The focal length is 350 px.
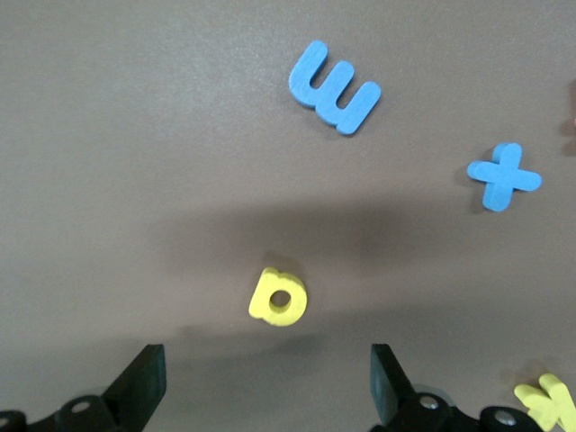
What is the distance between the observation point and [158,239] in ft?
0.54

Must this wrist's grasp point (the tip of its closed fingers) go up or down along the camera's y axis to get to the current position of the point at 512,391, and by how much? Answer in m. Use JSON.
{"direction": "down", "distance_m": 0.026}

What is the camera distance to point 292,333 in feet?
0.57

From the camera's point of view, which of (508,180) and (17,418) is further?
(508,180)

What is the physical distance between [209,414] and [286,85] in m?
0.17

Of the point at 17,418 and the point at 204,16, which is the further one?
the point at 204,16

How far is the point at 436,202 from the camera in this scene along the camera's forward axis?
0.527 feet

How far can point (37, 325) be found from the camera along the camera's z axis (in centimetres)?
17.4

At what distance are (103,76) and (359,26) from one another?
11.2 centimetres

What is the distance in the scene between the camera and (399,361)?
17.6 centimetres

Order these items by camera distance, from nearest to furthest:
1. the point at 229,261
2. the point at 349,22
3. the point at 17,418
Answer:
the point at 17,418 → the point at 349,22 → the point at 229,261

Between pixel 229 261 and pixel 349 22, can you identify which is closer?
pixel 349 22

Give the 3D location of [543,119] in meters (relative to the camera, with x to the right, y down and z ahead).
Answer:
(0.112, -0.045, 0.153)

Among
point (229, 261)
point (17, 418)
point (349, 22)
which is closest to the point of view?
point (17, 418)

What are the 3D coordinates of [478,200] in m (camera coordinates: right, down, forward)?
(0.087, -0.009, 0.160)

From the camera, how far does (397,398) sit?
0.11 m

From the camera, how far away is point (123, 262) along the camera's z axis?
6.57 inches

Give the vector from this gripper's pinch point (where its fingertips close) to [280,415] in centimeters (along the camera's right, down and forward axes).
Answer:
(0.5, 4.1, 1.8)

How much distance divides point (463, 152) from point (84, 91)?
0.560ft

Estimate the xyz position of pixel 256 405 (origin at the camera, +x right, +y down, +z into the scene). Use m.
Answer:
(-0.018, 0.097, 0.181)

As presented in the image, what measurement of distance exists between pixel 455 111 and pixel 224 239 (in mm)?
119

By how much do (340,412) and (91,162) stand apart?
0.17m

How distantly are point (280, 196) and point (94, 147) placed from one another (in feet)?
0.29

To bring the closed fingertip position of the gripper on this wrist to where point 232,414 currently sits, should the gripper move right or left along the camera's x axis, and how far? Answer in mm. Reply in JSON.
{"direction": "left", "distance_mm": 20}

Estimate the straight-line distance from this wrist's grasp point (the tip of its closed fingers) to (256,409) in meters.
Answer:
0.04

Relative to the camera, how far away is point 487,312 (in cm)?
17.1

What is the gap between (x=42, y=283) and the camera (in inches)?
6.67
